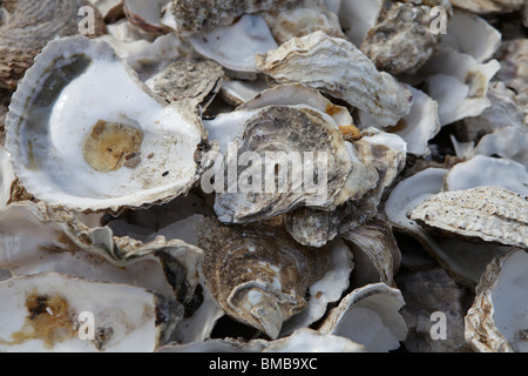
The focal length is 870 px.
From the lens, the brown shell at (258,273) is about 41.2 centimetres away.
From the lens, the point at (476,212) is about 41.2 centimetres away.
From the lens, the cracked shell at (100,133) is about 45.6 centimetres away.
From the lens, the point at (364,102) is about 46.8 centimetres away.
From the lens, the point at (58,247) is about 41.2 centimetres away.
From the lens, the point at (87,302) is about 40.7 centimetres away.
